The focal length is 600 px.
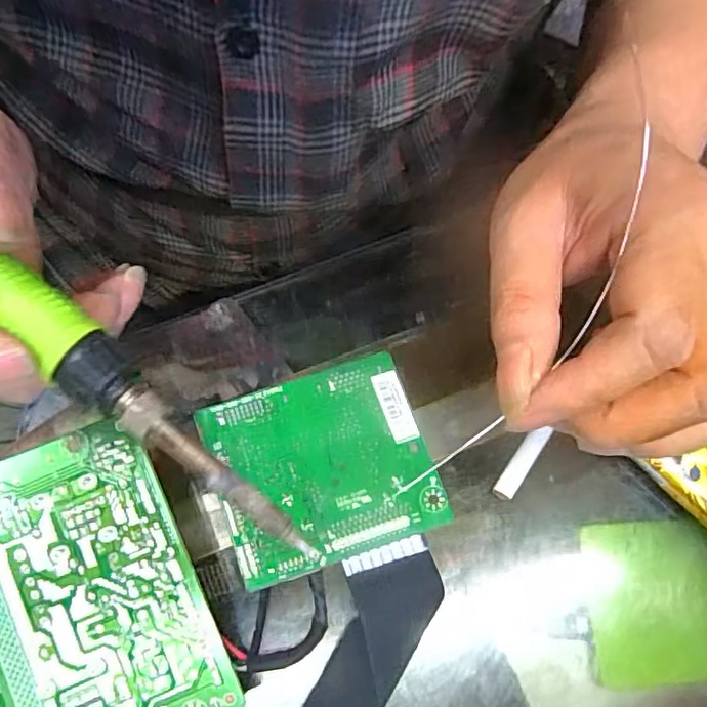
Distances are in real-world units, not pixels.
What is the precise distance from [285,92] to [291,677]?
0.238 meters

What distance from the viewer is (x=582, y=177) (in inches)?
8.21

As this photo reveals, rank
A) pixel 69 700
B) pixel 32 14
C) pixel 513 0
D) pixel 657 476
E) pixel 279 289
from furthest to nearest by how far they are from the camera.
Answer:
pixel 279 289 → pixel 32 14 → pixel 513 0 → pixel 657 476 → pixel 69 700

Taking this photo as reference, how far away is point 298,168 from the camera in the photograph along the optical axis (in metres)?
0.306

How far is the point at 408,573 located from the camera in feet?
0.674

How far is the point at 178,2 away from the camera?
27.1 centimetres

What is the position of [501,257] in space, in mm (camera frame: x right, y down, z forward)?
(49, -29, 210)

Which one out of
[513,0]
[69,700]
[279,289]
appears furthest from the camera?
[279,289]

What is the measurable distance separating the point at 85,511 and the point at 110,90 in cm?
20.7

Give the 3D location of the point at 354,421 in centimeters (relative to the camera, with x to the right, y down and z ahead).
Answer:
(0.0, 2.7, 22.8)

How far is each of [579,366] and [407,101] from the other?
0.551ft

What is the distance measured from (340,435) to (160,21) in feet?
0.627

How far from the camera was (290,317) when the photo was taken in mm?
406

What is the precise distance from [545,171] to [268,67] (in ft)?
0.406

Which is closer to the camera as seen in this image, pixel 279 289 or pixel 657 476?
pixel 657 476

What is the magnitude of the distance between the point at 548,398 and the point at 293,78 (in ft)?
0.569

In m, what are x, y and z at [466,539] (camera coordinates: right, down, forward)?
(0.045, 0.075, 0.232)

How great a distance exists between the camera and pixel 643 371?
170mm

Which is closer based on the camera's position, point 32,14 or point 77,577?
point 77,577

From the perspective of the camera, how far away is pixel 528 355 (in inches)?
7.40

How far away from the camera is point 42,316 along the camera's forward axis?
0.537 feet

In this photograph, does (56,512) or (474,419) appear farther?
(474,419)

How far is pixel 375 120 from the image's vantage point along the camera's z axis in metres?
0.292
